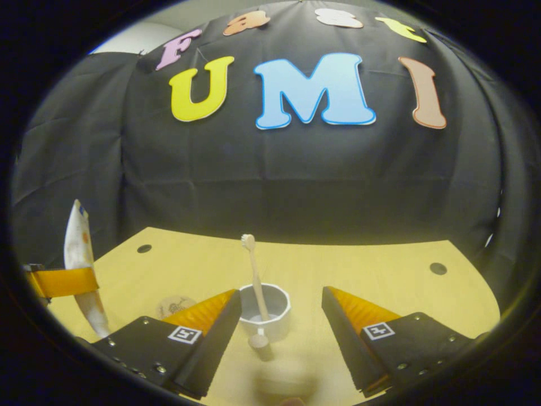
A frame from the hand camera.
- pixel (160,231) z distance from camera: 24 in
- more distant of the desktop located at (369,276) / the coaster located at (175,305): the desktop
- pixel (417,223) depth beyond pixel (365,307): 14 in
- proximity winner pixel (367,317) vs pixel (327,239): pixel (367,317)
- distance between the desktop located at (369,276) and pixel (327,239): 10 in
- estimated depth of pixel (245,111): 21 in
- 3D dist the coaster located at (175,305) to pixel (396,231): 26 in
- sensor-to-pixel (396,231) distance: 19 in
